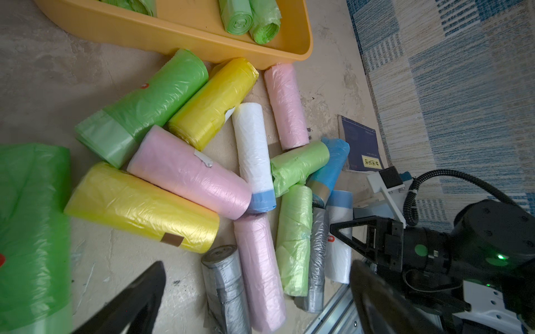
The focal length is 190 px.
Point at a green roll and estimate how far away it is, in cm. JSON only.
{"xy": [114, 130], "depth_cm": 16.8}
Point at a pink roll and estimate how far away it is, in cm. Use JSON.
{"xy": [166, 161], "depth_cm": 18.1}
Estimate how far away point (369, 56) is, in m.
0.629
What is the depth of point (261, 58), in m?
0.267
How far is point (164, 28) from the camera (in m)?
0.174
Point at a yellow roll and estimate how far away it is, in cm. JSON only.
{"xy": [114, 199], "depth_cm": 15.6}
